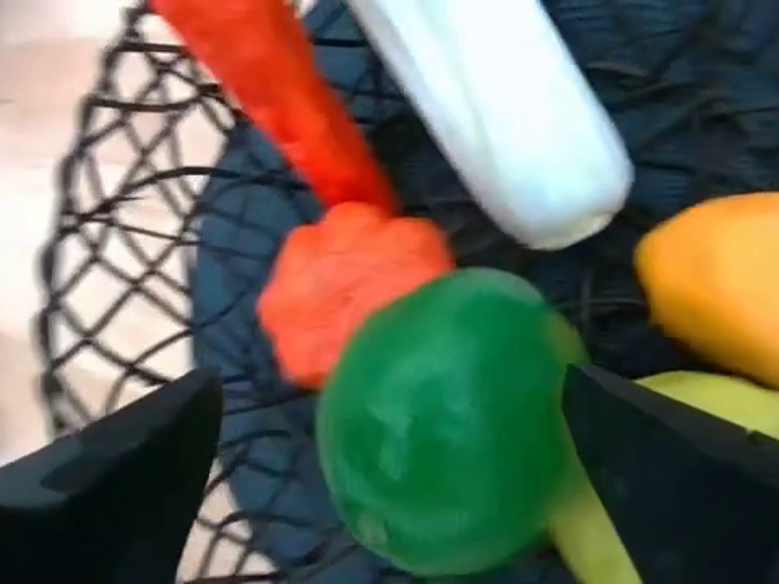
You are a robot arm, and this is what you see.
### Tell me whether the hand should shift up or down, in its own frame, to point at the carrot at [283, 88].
Up.

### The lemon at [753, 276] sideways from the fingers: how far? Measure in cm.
Right: 9.5 cm.

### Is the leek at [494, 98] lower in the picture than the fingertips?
No.

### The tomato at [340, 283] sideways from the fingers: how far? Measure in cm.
Left: 1.1 cm.

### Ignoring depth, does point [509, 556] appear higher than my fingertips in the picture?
No.

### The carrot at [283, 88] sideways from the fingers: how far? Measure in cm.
Left: 3.1 cm.

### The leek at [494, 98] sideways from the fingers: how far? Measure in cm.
Right: 3.3 cm.

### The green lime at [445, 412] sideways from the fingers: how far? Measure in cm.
Right: 1.2 cm.

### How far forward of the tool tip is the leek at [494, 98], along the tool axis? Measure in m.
0.065 m.

